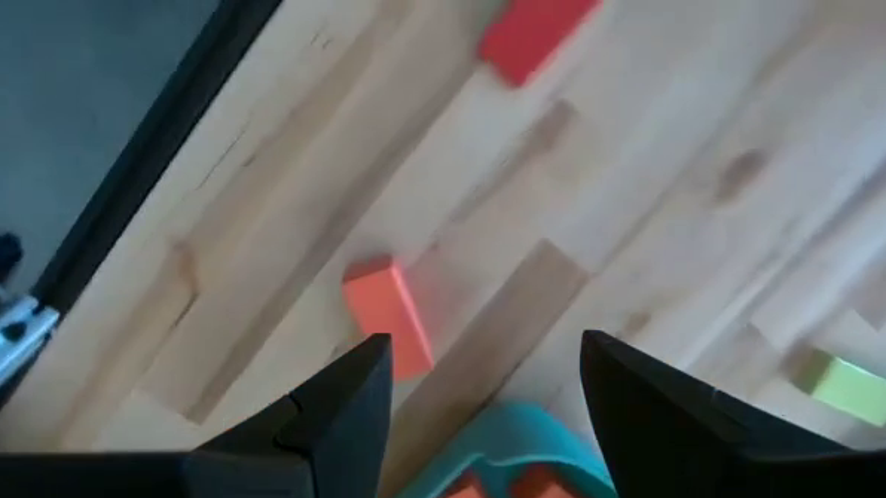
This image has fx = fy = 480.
Camera directions only: what left/right, up/down and forward/back move takes the teal tray located at (515, 437) to the red block located at (537, 23)? (Unit: millimeters) No need to be exact.
=> Right: 7 millimeters / up: 214 millimeters / back: 26 millimeters
Answer right or left: which side of the orange-red block located at (379, 299) is the gripper on in the image?
=> Right
Does steering the gripper right carry it away from the oblong yellow-green block located at (839, 384)? True or false?
=> False
